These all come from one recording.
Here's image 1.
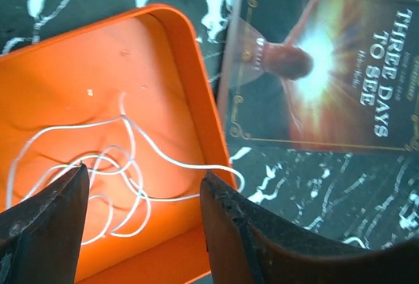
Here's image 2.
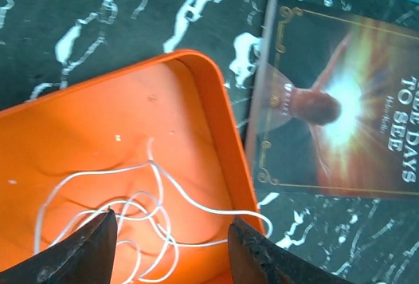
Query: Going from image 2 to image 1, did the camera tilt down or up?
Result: Down.
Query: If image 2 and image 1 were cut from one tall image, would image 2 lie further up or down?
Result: Up.
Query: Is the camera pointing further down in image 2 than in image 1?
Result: No.
